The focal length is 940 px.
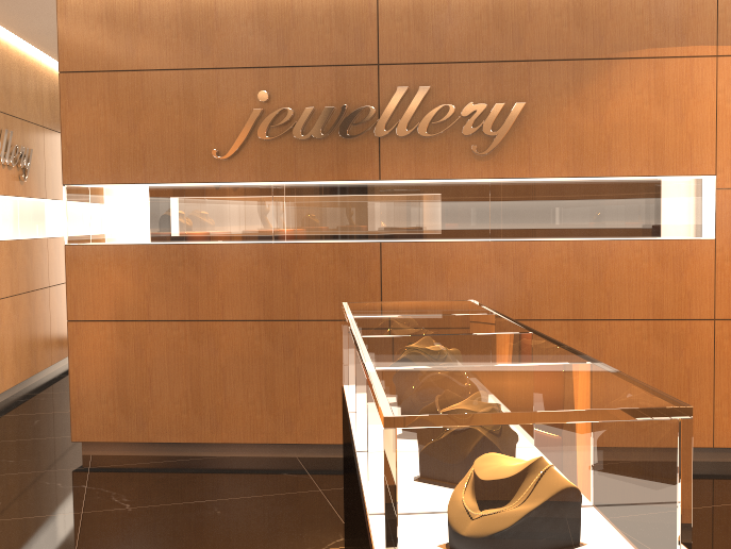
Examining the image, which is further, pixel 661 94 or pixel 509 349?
pixel 661 94

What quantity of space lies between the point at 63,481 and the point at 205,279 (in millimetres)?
1545

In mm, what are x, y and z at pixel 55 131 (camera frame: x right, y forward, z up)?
(-3367, 10464, 1558)

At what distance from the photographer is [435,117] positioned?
20.0 feet

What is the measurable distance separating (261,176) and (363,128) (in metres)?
0.75

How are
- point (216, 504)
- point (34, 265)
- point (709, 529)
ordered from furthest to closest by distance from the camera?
1. point (34, 265)
2. point (216, 504)
3. point (709, 529)

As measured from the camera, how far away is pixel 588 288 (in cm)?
602

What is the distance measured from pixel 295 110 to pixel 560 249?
6.40ft

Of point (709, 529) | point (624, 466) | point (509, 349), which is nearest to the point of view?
point (624, 466)

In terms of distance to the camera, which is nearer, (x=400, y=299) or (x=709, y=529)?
(x=709, y=529)

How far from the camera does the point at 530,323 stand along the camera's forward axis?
609 cm

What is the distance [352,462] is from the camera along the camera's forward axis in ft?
10.2

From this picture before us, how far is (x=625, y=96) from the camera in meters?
5.93

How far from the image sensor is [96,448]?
6579 mm

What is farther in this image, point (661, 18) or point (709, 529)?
point (661, 18)

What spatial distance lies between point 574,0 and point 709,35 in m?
0.87

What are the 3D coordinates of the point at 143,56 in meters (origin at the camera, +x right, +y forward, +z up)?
(-1.47, 6.32, 1.44)

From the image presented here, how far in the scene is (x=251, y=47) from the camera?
622 cm

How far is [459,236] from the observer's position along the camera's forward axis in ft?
20.1

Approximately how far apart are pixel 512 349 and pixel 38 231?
8.06 metres

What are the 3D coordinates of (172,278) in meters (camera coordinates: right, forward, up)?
(-1.28, 6.38, -0.03)

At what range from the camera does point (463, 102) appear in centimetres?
606

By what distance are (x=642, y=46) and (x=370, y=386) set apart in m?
4.47
